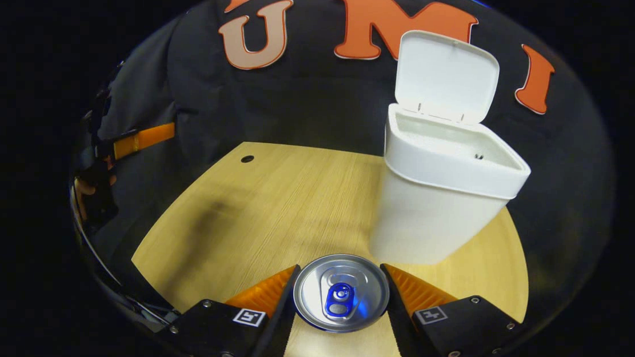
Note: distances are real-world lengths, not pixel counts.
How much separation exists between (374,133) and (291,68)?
32.7 cm

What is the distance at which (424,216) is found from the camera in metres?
0.18

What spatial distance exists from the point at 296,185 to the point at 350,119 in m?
0.27

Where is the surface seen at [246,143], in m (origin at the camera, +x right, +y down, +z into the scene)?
(-0.295, -0.168, 0.711)

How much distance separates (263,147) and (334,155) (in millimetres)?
275

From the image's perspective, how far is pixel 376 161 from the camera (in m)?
0.56

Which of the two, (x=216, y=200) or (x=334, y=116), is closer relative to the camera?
(x=216, y=200)

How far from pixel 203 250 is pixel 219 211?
125mm

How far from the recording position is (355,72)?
1.250ft

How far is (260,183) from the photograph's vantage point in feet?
1.62

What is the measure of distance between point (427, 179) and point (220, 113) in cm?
74.0

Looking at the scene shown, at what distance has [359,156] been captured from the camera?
1.910ft

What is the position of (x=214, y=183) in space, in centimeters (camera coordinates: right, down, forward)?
(-32.0, 1.2, 50.6)

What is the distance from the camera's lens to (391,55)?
30.7 cm

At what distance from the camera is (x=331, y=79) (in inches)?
16.47

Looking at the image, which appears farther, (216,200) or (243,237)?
(216,200)

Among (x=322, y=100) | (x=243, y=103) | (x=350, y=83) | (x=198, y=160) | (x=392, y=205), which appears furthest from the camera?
(x=198, y=160)

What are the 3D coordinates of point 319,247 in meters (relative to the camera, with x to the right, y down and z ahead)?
(0.001, 0.150, 0.329)

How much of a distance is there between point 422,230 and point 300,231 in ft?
0.79

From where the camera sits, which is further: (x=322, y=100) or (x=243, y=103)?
(x=243, y=103)

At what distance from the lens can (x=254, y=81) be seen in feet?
1.57

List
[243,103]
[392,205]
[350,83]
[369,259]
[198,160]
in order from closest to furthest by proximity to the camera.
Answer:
[392,205] < [369,259] < [350,83] < [243,103] < [198,160]

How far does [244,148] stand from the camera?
0.68 meters
